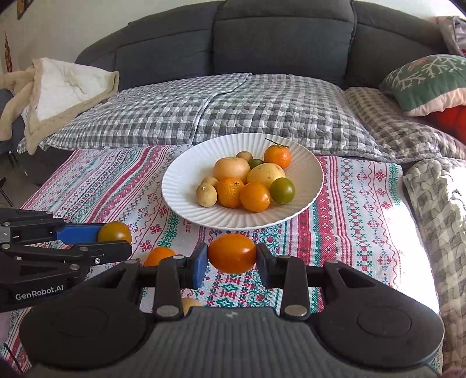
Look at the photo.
### Working up from the photo's lower edge, would the green tomato at (281, 190) be met later than the orange tomato at (232, 253)?
1. yes
2. no
1

### If a background remover erased everything farther away than the nearer of the green tomato at (281, 190) and the orange tomato at (232, 253), would the green tomato at (281, 190) survive?
1. no
2. yes
1

### Scanning this photo from top to bottom, which of the orange tomato at (232, 253) or the green tomato at (281, 190) do you reach last?
1. the orange tomato
2. the green tomato
1

### Towing the orange tomato at (232, 253) and the green tomato at (281, 190) away from the lens together, is the orange tomato at (232, 253) the trailing one?
1. yes
2. no
1

### Turning the camera which way, left or right, would fail to move the white ribbed plate at (308, 186) toward the centre of the frame?
1. right
2. left
2

